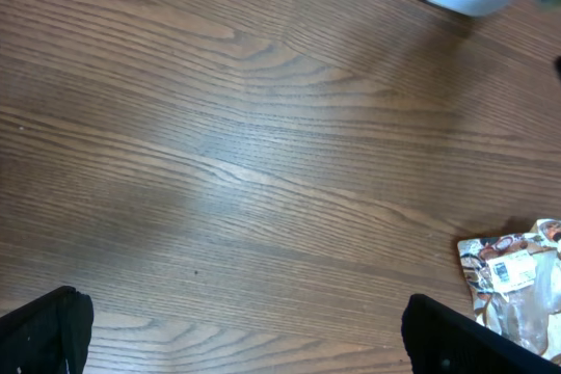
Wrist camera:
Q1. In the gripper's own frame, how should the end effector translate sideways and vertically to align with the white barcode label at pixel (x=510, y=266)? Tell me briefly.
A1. Go 30.1 centimeters right and 17.3 centimeters down.

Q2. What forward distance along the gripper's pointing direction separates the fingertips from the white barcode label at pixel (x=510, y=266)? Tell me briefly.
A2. 22.9 centimeters along the approach axis.

